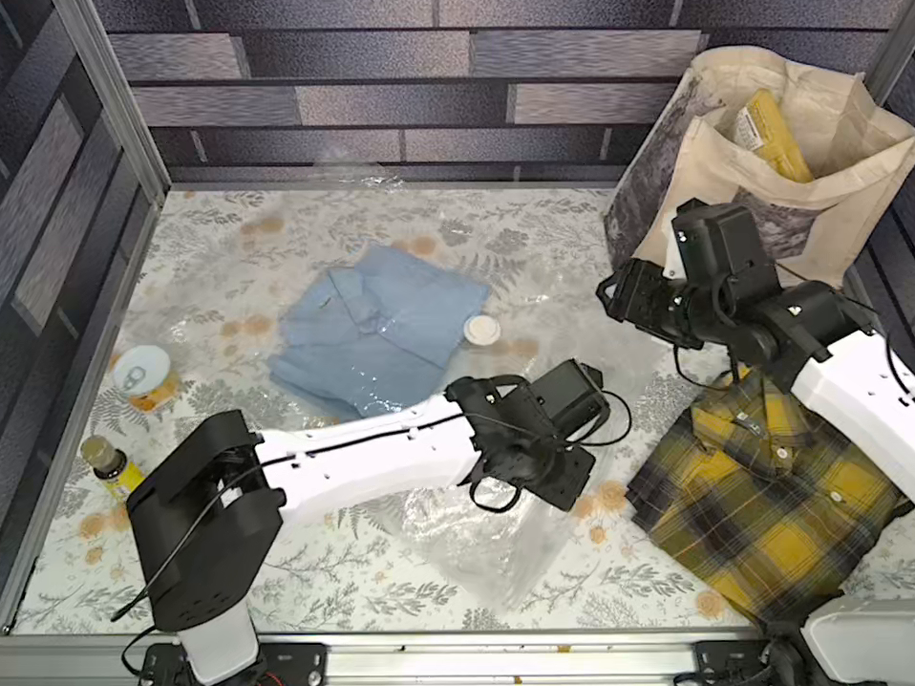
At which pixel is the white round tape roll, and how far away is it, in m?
(140, 371), 0.934 m
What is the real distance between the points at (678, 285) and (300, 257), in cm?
67.3
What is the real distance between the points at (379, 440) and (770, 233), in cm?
65.1
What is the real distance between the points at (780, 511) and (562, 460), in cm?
30.4
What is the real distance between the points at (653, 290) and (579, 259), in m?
0.438
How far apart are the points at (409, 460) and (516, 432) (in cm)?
10.6
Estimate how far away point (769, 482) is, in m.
0.837
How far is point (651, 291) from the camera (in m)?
0.698
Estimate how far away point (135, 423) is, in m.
0.952
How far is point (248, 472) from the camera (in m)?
0.453
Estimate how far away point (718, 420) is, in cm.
88.4
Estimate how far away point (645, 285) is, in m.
0.694
